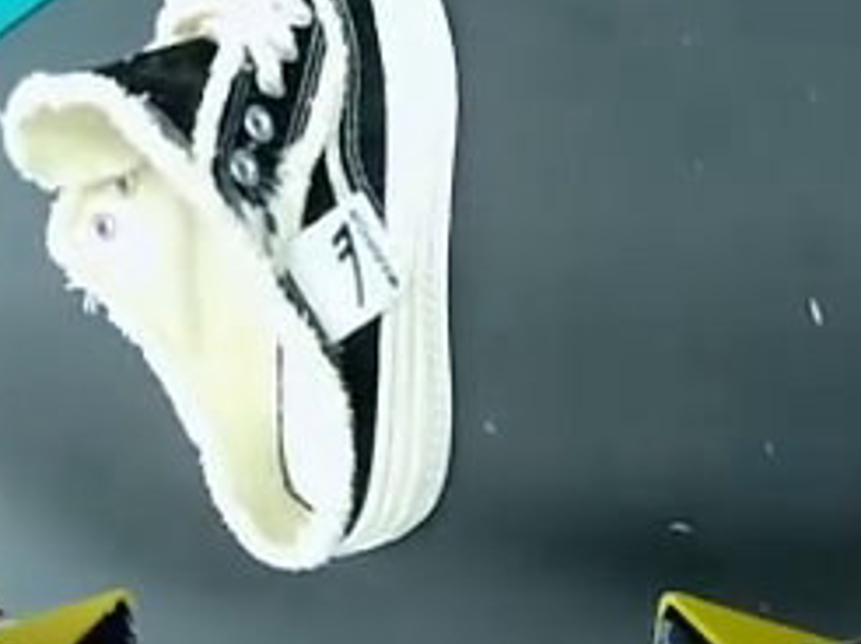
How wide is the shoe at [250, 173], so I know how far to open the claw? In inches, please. 5.4 in.
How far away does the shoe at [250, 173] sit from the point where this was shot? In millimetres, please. 202 mm.
